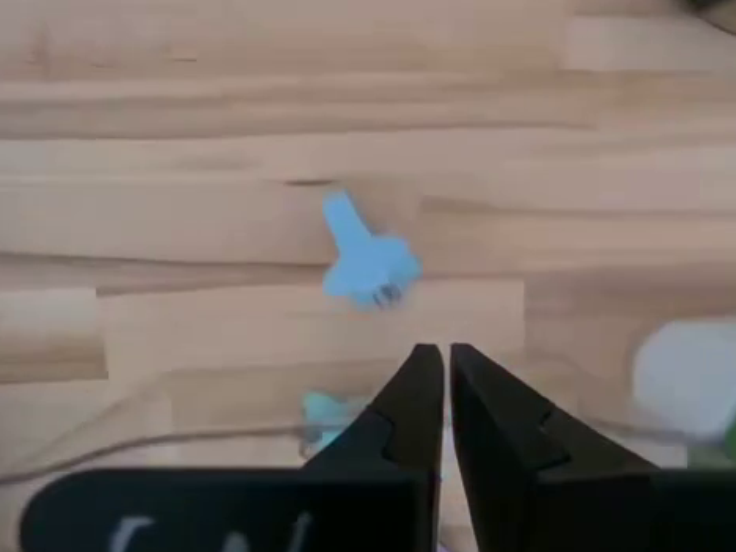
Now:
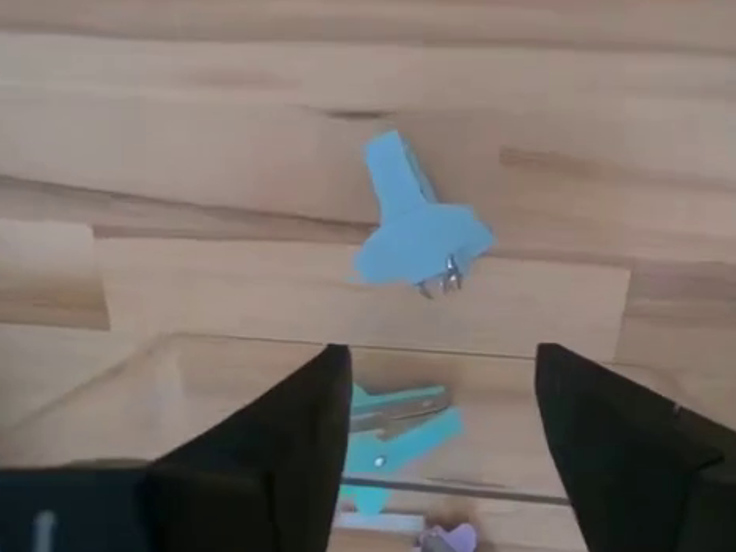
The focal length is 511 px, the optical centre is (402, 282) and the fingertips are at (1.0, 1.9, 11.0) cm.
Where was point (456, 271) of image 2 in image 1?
[397, 289]
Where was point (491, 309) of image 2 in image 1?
[426, 318]
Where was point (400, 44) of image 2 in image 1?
[339, 132]
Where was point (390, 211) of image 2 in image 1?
[346, 246]
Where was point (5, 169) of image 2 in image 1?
[18, 247]
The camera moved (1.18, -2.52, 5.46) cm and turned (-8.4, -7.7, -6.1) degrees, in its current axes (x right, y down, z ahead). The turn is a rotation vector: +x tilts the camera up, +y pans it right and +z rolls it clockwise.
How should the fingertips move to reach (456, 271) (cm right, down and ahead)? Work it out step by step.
Match in image 1: (397, 289)
Lens distortion: small
Without the rotation = (397, 289) rotated by (8.4, 7.7, 6.1) degrees = (470, 217)
Parallax in y = 217 - 271 = -54 px
Pixels from centre = 217 - 282 = -65 px
Depth = (focal length * move down - pixels from centre * move ahead) / parallax = (511 * (-2.52) - (-65) * 5.46) / (-54) = (-1287.72 - (-354.9)) / (-54) = -932.82 / (-54) = 17.3 cm
Right of the camera = (x - centre x) * depth / focal length = (456 - 402) * 17.3 / 511 = 1.8 cm
Down from the camera = (y - centre y) * depth / focal length = (271 - 282) * 17.3 / 511 = -0.4 cm
Offset = (right, down, depth) - fingertips = (1.8, -0.4, 17.3) - (1.0, 1.9, 11.0) = (0.8, -2.3, 6.3) cm
Is that point where the fingertips would close? no
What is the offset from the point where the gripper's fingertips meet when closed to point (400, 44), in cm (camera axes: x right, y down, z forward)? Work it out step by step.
Match in image 1: (339, 132)
Lens distortion: small
Without the rotation = (339, 132) rotated by (8.4, 7.7, 6.1) degrees = (428, 45)
Parallax in x = 428 - 400 = 28 px
Pixels from centre = 428 - 402 = 26 px
Depth = (focal length * move right - pixels from centre * move ahead) / parallax = (511 * 1.18 - 26 * 5.46) / 28 = (602.98 - 141.96) / 28 = 461.02 / 28 = 16.5 cm
Right of the camera = (x - centre x) * depth / focal length = (400 - 402) * 16.5 / 511 = -0.1 cm
Down from the camera = (y - centre y) * depth / focal length = (44 - 282) * 16.5 / 511 = -7.7 cm
Offset = (right, down, depth) - fingertips = (-0.1, -7.7, 16.5) - (1.0, 1.9, 11.0) = (-1.1, -9.6, 5.5) cm
Is that point where the fingertips would close? no
